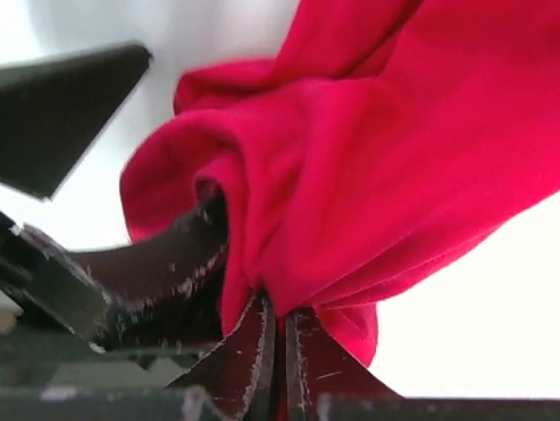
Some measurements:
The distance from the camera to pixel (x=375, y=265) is 0.155 metres.
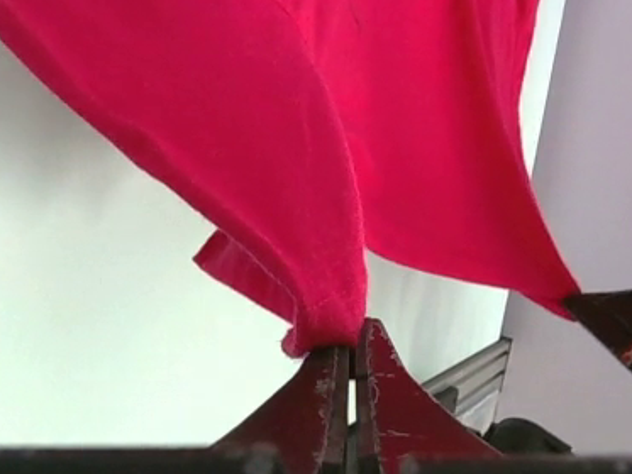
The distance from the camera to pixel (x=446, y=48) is 0.496 metres.
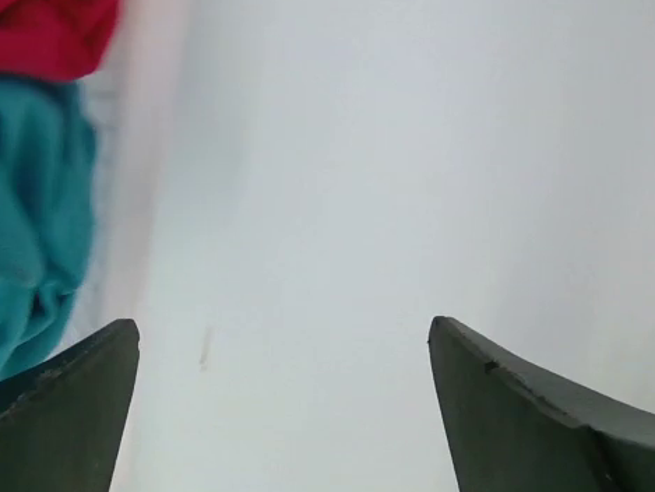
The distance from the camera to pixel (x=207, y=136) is 0.261 metres.
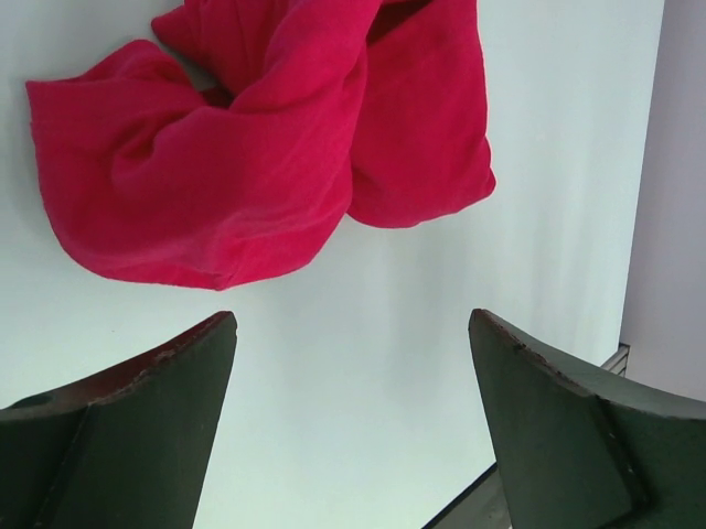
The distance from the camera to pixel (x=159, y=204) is 0.168 metres.
